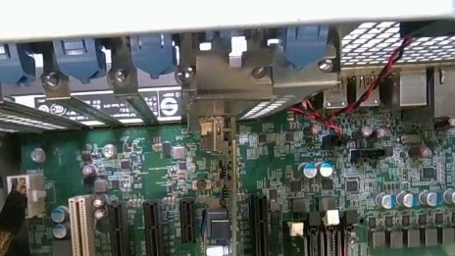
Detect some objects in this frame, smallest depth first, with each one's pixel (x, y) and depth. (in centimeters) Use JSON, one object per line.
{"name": "blue plastic clip", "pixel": [303, 45], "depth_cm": 10.1}
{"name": "blue plastic clip", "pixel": [83, 60], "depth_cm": 10.1}
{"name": "blue plastic clip", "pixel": [153, 54], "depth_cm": 10.1}

